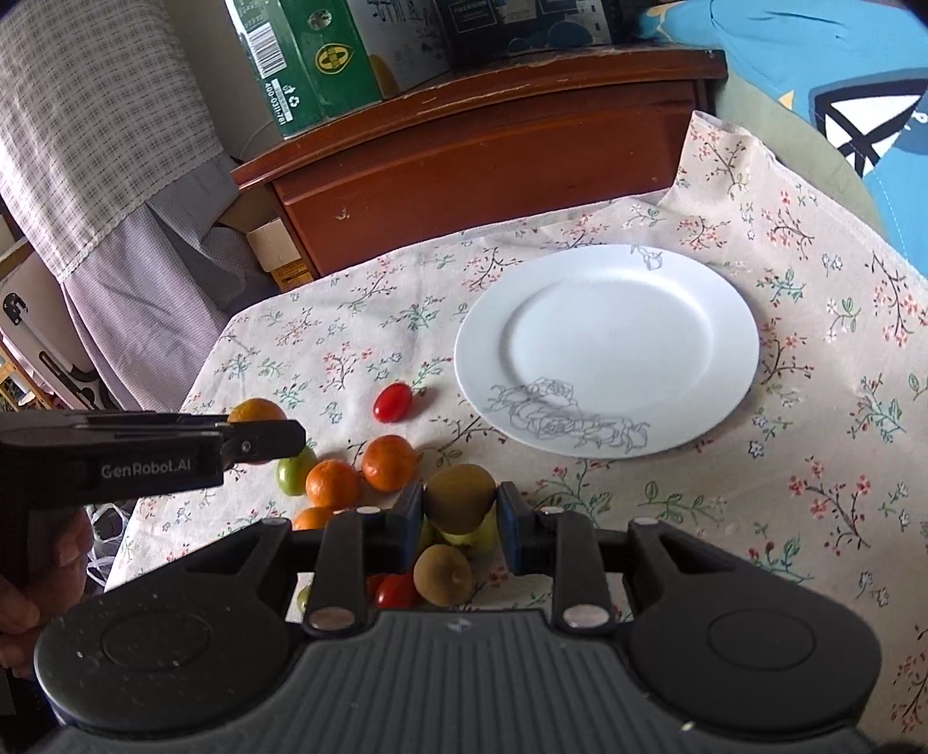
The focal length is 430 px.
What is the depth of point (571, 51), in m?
0.393
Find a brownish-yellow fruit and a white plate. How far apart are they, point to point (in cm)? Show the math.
Brownish-yellow fruit: at (459, 496), depth: about 13.9 cm
White plate: at (591, 352), depth: about 27.5 cm
Gap across the image: about 10.6 cm
Depth gap = 27.5 - 13.9 = 13.6 cm
Straight-line distance = sqrt(gap across the image^2 + depth gap^2) = sqrt(10.6^2 + 13.6^2) = 17.2 cm
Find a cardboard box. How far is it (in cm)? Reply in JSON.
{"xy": [323, 61], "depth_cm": 28.6}
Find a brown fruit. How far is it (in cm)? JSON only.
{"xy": [442, 577], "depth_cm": 18.0}
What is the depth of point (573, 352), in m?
0.279
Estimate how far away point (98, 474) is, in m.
0.092
